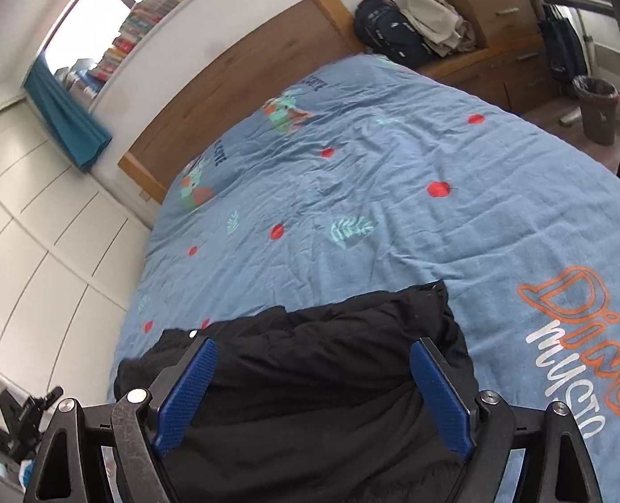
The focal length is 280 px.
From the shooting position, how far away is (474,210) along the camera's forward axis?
343 mm

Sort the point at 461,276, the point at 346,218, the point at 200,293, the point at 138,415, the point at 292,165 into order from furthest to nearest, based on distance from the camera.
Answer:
the point at 292,165
the point at 200,293
the point at 346,218
the point at 461,276
the point at 138,415

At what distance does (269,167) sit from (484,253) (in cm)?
76.6

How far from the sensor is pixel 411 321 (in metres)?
0.23

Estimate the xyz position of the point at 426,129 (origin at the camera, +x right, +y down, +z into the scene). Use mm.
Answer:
(259, -275, 536)

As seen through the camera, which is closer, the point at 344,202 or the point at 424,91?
the point at 344,202

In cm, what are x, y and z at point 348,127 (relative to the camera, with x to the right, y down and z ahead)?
(11.2, -36.2, 74.1)

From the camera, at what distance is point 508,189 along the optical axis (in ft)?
1.06

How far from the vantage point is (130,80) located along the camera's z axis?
1100 mm

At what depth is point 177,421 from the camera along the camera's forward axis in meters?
0.07

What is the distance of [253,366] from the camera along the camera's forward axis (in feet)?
0.76

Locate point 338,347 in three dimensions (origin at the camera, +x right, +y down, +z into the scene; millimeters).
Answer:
(24, 83, 227)

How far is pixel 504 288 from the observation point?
25.3 centimetres

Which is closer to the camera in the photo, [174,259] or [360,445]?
[360,445]

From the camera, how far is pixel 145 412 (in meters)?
0.06

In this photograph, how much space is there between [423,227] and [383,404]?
0.842 feet

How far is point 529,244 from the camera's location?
0.26 metres

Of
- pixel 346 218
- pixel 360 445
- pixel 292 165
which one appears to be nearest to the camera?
pixel 360 445

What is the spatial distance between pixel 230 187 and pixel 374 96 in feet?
2.05

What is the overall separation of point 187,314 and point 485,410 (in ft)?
2.25

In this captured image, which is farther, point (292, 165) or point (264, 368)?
point (292, 165)

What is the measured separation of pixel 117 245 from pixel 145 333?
97.7cm

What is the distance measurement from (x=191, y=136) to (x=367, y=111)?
3.384 ft
